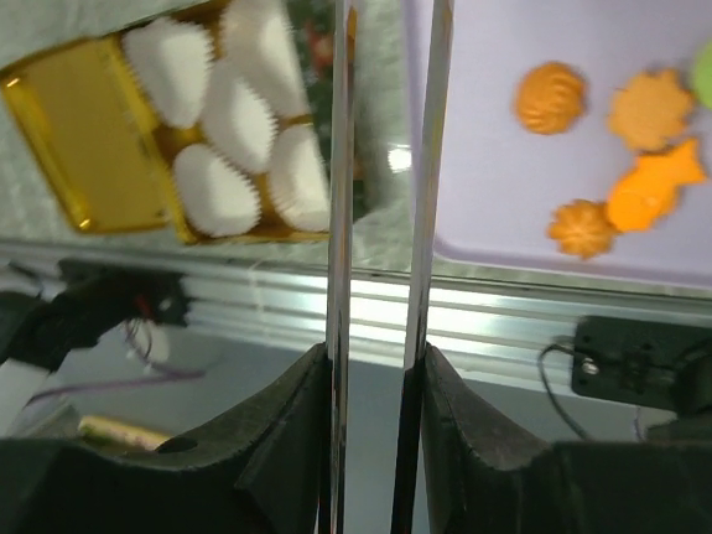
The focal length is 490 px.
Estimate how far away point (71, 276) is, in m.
0.60
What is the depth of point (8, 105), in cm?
48.7
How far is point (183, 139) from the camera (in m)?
0.40
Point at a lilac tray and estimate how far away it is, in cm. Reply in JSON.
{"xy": [504, 176], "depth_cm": 33.8}
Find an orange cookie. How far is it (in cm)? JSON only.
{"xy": [549, 98], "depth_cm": 29.4}
